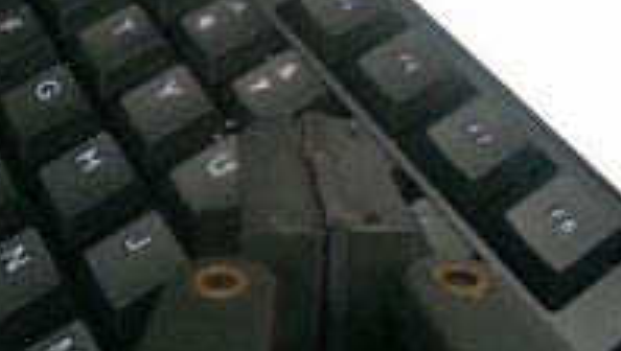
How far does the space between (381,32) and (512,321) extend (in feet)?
0.263

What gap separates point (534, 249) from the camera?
0.112 m

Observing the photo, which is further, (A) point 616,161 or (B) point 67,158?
(A) point 616,161

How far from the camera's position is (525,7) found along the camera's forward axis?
0.164m

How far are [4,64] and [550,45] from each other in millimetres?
119

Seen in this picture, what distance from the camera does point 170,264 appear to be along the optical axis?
109mm

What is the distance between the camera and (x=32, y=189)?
4.70 inches

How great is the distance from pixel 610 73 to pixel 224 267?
0.117 m

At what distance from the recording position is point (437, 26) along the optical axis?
5.32 inches

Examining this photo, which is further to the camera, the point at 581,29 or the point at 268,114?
the point at 581,29

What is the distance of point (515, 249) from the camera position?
0.113 meters

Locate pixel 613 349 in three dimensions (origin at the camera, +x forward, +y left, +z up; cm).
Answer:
(10.8, -4.4, -2.6)

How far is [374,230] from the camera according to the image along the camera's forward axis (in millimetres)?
76

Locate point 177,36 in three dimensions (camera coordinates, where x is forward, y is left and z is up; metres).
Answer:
(0.135, 0.027, 0.028)

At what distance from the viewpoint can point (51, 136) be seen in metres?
0.121

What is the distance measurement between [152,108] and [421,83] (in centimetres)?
4.9

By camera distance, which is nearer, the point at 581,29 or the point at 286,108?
the point at 286,108
